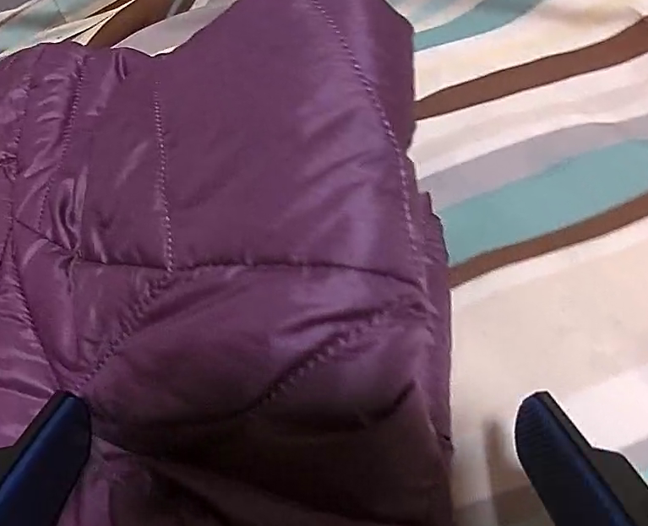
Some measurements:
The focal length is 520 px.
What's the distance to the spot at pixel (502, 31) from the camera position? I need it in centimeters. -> Its depth is about 23.6 centimeters.
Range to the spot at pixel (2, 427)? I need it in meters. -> Depth: 0.126 meters.
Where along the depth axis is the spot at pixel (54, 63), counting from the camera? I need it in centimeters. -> Close to 17.2 centimeters.
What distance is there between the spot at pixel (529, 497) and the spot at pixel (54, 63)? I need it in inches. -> It comes to 8.7 inches.
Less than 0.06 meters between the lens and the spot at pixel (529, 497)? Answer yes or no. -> No.
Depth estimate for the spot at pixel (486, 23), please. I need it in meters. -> Looks like 0.242 meters.
